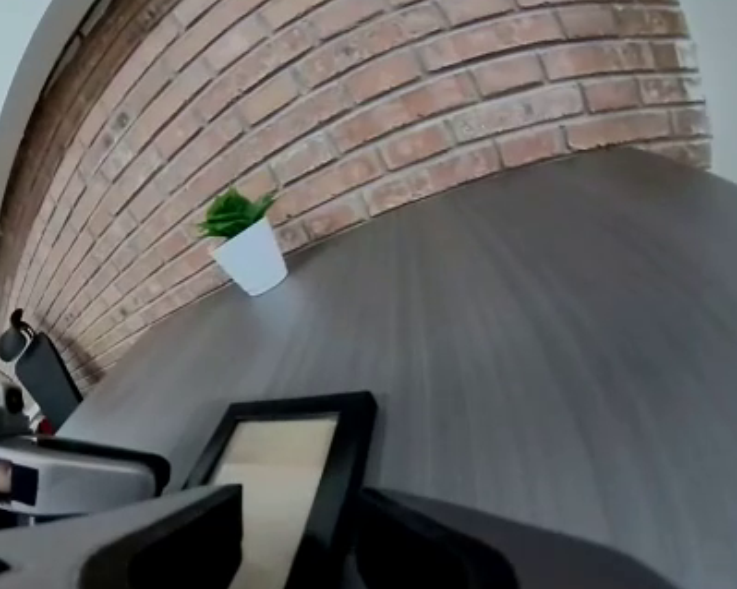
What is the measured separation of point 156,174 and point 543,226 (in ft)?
2.218

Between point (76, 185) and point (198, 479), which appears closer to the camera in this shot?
point (198, 479)

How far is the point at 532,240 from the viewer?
25.1 centimetres

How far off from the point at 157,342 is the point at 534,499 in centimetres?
66.9

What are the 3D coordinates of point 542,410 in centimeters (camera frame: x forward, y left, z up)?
(12.0, -8.5, -5.1)

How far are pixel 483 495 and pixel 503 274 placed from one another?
0.171m

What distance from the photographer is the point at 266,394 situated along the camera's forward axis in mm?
206

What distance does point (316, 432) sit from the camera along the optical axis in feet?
0.479

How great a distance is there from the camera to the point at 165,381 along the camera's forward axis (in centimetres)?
31.0

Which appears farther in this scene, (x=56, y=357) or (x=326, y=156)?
(x=56, y=357)

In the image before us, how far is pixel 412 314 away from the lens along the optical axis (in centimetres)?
22.5

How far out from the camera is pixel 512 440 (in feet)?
0.372

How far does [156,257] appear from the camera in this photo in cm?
58.7

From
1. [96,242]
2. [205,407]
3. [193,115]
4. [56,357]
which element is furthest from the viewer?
[56,357]

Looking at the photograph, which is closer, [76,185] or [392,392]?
[392,392]

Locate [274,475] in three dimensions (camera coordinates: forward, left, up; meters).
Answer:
(0.127, 0.050, -0.100)

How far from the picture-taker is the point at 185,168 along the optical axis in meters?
0.484

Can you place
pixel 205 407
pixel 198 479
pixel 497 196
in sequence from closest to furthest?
pixel 198 479 < pixel 205 407 < pixel 497 196

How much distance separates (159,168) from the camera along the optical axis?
1.576 ft

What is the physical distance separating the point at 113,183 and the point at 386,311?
0.714 metres

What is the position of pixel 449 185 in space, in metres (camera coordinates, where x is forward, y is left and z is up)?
(0.485, -0.141, 0.187)

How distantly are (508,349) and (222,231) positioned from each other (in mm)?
380

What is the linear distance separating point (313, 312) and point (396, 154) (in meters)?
0.325
